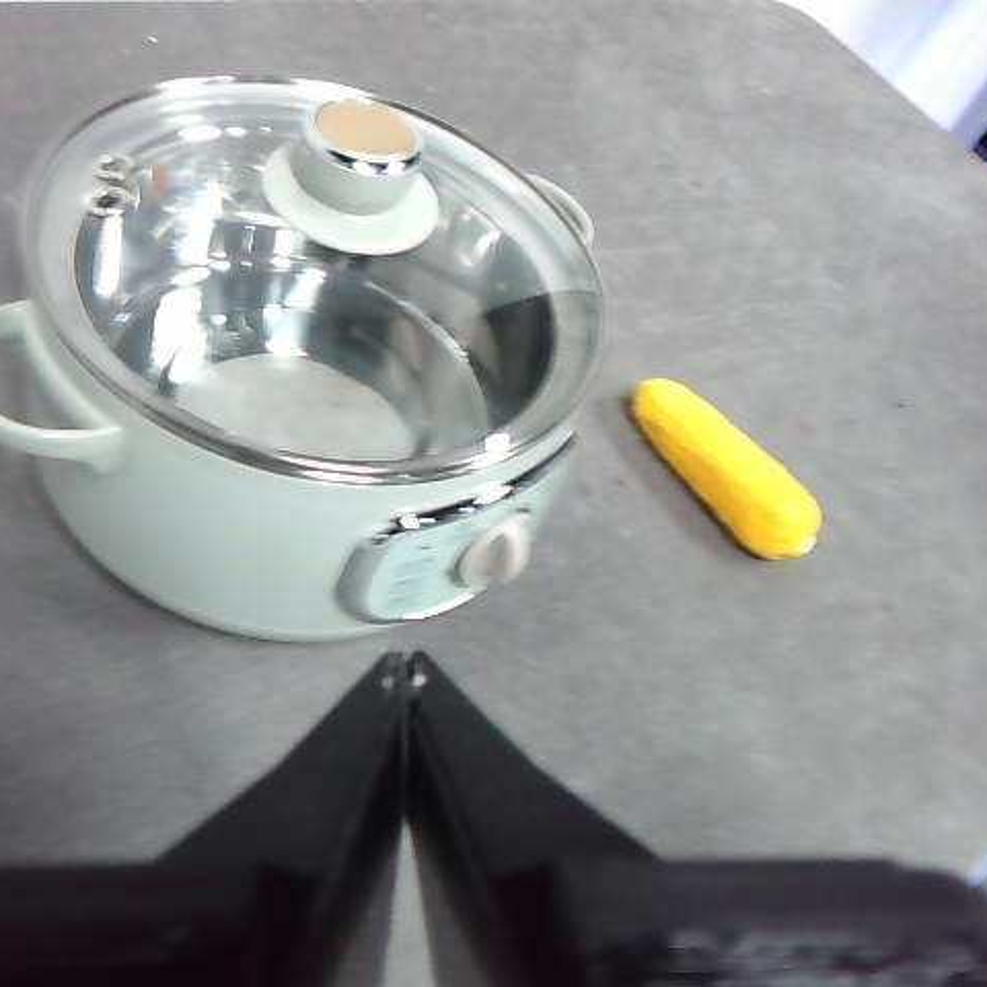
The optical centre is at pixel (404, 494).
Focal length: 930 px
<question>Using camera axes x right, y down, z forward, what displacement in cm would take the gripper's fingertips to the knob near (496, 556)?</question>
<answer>(3.8, -0.2, 24.4)</answer>
